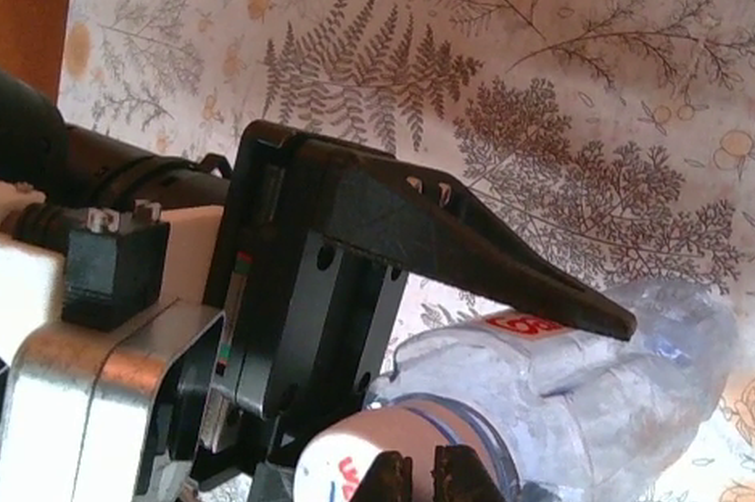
1. is the labelled bottle at (577, 417) over 0.5 in off the gripper axis?
A. Yes B. No
A
2. Getting the white cap at (416, 425) to the labelled bottle at (577, 417) means moving it which way on screen, right or left?
A. left B. right
B
